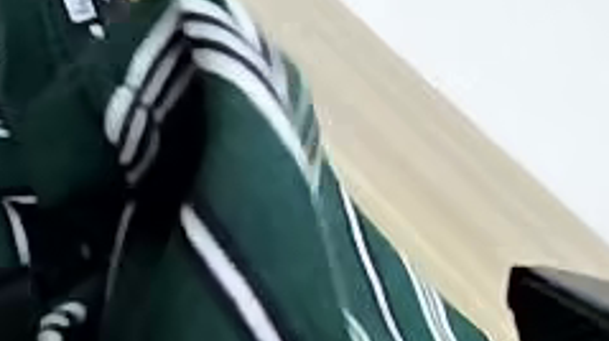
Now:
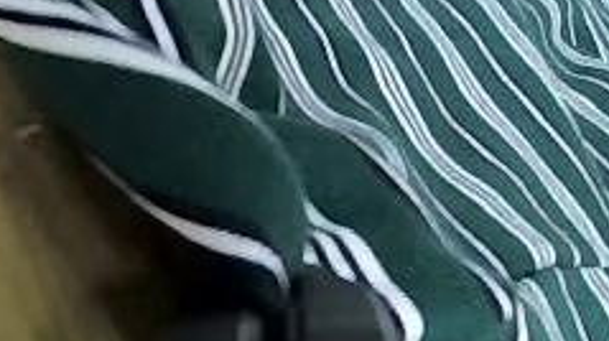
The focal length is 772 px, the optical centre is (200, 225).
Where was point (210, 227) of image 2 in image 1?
moved
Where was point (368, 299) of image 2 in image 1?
on the gripper
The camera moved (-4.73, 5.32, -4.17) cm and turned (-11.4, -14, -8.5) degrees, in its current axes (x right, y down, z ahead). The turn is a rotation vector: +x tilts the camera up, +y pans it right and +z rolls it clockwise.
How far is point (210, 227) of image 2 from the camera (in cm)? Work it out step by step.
Same point in image 1: it moved, so can't triangulate
Estimated depth ≈ 8.8 cm
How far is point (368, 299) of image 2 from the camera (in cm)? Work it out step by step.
Same point in image 1: it moves with the camera, so can't triangulate
Estimated depth ≈ 7.8 cm
